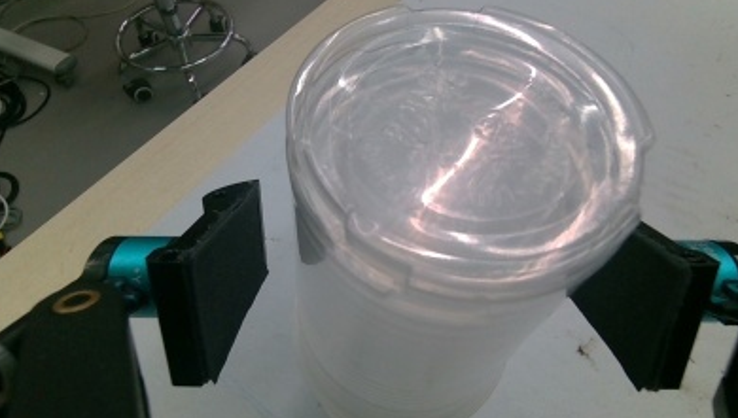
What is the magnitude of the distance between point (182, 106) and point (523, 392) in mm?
1175

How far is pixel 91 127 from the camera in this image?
1.107 meters

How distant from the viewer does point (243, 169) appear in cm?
27.4

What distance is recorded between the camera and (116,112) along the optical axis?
1.134 meters

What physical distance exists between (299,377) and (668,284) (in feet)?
0.582

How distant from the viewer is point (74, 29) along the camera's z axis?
1313mm

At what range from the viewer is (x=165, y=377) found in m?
0.207

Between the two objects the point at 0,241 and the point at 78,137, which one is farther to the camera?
the point at 78,137

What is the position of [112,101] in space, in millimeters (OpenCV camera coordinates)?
(-726, -306, 1155)

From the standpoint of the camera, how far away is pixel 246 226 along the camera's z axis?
0.300ft

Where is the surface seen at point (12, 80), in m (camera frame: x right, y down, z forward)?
(-1.036, -0.374, 1.184)

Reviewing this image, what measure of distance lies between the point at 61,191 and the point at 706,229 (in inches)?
48.15

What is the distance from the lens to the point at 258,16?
137.2 centimetres

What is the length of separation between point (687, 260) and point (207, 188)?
0.252 metres

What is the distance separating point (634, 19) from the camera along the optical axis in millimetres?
377

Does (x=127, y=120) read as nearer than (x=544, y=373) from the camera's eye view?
No

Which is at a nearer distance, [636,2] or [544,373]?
[544,373]

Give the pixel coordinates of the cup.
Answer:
[443, 210]
